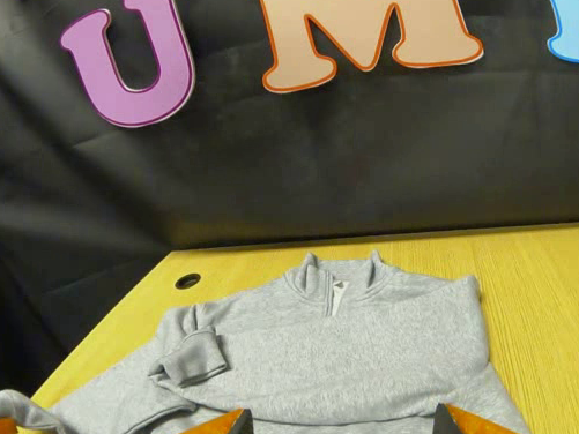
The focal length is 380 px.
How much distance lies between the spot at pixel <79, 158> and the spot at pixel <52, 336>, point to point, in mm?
roughly 606 mm
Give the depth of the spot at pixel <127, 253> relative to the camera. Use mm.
Its depth is about 802 mm.
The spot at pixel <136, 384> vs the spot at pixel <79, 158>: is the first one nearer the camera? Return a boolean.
true
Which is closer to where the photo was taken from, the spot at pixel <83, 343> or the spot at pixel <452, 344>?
It looks like the spot at pixel <452, 344> is nearer.
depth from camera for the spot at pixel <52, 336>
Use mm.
I'd estimate 891 mm.
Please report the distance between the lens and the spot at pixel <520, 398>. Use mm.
277 mm from the camera.
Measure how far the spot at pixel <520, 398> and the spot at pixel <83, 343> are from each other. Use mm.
About 669 mm apart.
